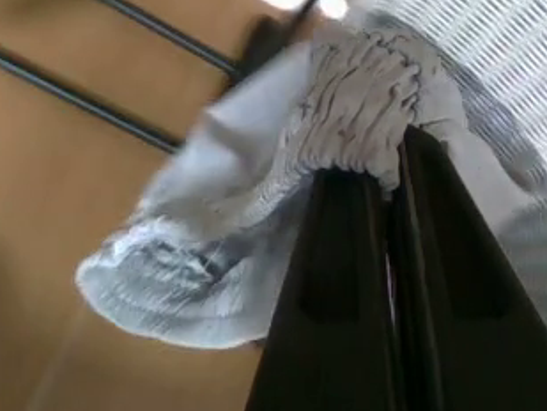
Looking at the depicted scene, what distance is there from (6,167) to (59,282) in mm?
150

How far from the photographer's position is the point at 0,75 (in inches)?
28.45

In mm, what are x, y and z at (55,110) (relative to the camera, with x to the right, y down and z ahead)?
(-267, -119, 739)

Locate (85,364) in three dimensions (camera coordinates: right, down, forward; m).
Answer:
(-0.217, 0.185, 0.718)

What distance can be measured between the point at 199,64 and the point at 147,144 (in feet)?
0.453

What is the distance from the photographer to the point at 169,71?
80.1 centimetres

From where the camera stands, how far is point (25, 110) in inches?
28.59

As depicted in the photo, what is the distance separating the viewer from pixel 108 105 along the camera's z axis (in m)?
0.768

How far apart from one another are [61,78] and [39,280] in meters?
0.249

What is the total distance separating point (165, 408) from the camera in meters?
0.744

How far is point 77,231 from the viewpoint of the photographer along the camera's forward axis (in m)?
0.734

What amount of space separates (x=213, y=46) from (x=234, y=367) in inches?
17.55

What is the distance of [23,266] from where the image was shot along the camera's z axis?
27.89 inches

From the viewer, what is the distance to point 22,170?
2.356 ft

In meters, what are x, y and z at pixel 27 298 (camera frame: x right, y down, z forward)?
(-0.280, 0.106, 0.706)

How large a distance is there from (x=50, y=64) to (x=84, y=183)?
0.154 metres

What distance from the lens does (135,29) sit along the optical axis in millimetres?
785
